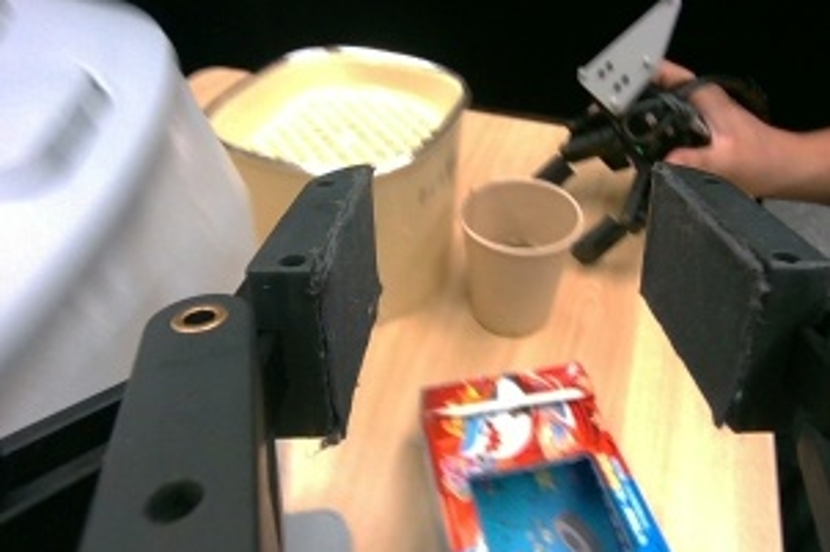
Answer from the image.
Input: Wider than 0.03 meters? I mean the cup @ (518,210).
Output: yes
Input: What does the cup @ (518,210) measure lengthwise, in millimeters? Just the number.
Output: 98
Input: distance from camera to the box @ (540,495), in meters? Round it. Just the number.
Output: 0.31
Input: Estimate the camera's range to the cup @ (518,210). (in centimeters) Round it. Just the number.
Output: 39
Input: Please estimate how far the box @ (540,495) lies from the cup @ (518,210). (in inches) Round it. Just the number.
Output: 7
